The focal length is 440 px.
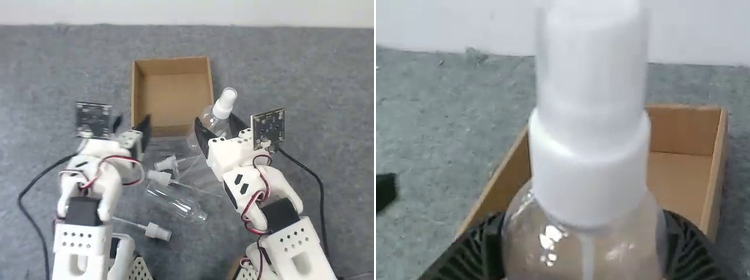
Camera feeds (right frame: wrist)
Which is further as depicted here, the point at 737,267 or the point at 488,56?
the point at 488,56

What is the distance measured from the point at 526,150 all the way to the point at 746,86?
22.3cm

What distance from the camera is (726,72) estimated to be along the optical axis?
43.8cm

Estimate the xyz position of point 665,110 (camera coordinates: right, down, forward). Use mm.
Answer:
(81, -23, 340)

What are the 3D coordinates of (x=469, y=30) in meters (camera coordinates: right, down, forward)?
(-0.120, -0.141, 0.580)

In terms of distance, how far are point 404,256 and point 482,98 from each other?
20.7 centimetres

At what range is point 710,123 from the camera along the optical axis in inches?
13.04

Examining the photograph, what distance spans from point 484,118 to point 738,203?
0.274 m

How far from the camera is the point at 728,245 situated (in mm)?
291

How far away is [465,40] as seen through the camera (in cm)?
59.3

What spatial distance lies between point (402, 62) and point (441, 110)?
16.0cm

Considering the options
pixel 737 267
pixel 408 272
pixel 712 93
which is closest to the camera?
pixel 737 267

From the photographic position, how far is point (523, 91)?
49.8 centimetres

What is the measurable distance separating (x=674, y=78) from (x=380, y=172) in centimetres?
30.8

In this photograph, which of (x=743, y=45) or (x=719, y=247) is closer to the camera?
(x=719, y=247)

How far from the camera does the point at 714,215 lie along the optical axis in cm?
27.5

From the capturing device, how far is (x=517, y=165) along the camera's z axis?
13.44 inches

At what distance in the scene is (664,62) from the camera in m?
0.479

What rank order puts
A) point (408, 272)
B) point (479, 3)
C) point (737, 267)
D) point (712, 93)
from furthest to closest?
point (479, 3)
point (712, 93)
point (408, 272)
point (737, 267)

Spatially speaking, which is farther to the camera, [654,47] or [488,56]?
[488,56]

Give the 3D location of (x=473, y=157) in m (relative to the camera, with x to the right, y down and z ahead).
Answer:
(-0.085, 0.017, 0.429)

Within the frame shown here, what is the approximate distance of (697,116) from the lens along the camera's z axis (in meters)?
0.332

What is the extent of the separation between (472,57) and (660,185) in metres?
0.338
